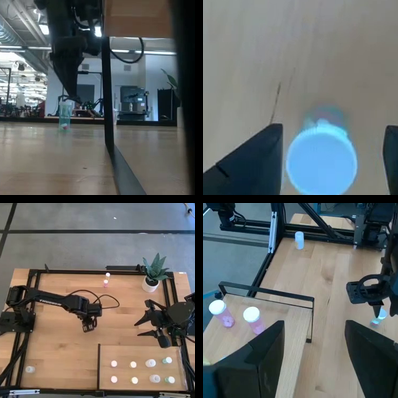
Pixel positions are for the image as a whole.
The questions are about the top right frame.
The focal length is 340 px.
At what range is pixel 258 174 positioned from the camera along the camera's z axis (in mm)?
73

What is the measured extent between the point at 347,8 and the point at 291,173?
9.4 cm

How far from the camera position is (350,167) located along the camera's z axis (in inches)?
4.79

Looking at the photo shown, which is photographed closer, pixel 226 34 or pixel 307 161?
pixel 307 161

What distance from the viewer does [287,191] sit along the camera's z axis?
19.6cm

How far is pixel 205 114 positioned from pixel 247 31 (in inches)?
2.07

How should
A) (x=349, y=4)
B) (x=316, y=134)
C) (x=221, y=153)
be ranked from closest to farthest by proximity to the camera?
1. (x=316, y=134)
2. (x=349, y=4)
3. (x=221, y=153)

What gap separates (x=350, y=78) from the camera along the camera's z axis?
18.2 cm

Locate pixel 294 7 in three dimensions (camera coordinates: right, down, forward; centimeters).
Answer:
(-0.3, -4.7, 17.8)

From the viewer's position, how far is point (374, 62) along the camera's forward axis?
0.179 meters

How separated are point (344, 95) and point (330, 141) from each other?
6.6 centimetres

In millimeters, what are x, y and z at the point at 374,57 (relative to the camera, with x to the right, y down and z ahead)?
(39, -21, 179)

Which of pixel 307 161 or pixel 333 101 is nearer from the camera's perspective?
pixel 307 161

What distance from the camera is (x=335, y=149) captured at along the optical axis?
12.1 centimetres

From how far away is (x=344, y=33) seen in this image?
0.584 feet

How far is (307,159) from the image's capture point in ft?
0.401

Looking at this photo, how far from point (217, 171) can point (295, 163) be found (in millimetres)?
53
